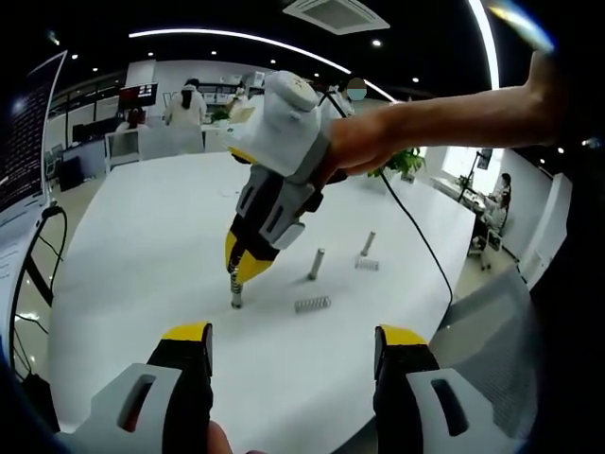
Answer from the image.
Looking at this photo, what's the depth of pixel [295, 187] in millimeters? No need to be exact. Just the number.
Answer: 166
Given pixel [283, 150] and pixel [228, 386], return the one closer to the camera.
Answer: pixel [283, 150]
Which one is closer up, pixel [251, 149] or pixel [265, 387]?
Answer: pixel [251, 149]
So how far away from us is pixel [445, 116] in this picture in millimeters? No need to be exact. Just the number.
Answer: 133
